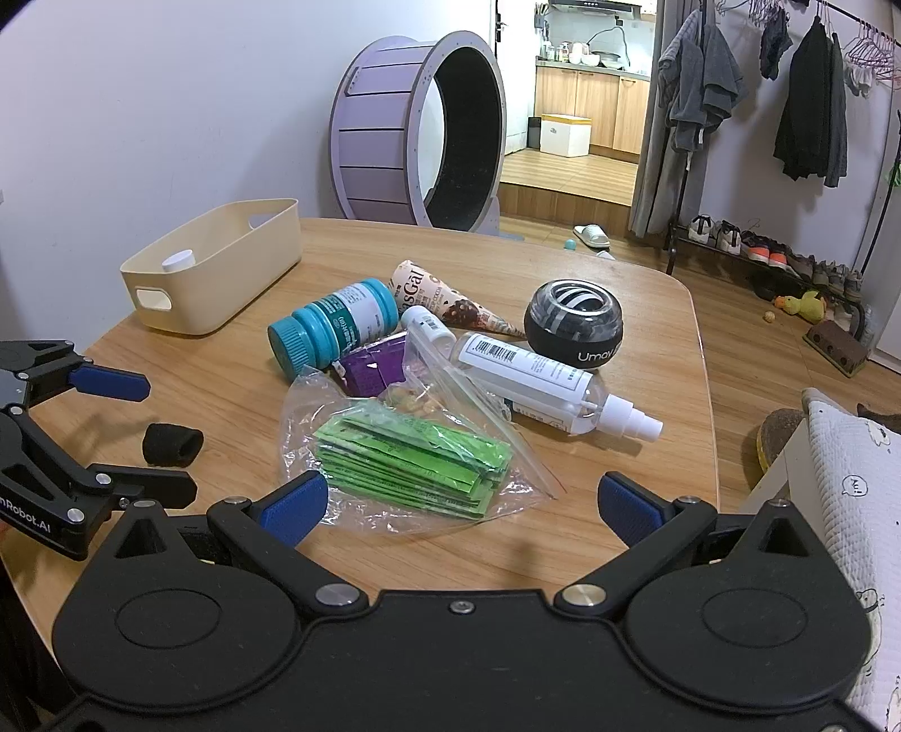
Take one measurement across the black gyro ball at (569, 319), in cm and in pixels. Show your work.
Actual size: about 6.9 cm
Edges: (528, 305), (622, 339)
Size in the image = sqrt((622 - 528)^2 + (339 - 305)^2) = 100 px
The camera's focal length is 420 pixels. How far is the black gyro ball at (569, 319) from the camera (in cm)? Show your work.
Depth = focal length * actual size / size in the image = 420 * 6.9 / 100 = 29.0 cm
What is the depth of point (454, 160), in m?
1.689
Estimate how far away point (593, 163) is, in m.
2.680
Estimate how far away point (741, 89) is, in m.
1.055
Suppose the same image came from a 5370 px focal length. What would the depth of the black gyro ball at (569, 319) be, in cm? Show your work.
Depth = focal length * actual size / size in the image = 5370 * 6.9 / 100 = 370.5 cm
